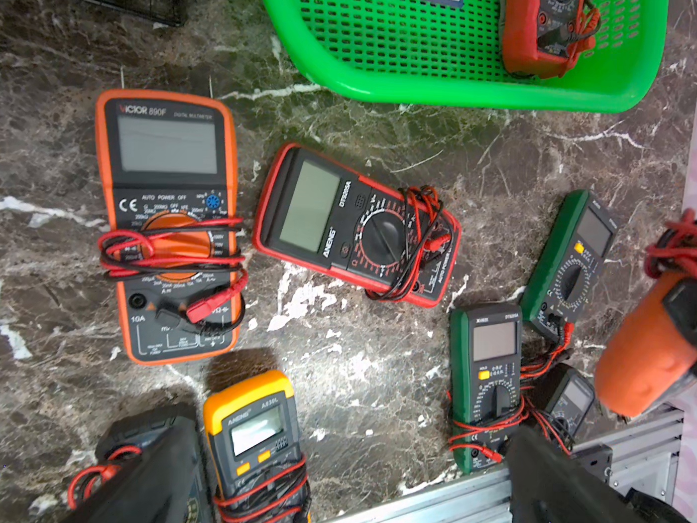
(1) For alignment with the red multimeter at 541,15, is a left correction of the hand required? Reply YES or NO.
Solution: NO
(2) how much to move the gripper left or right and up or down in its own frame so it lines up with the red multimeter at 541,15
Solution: Move the gripper 17.3 centimeters to the right and 13.4 centimeters up.
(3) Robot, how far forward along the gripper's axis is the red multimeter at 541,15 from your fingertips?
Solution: Roughly 30.0 centimeters ahead of the tips.
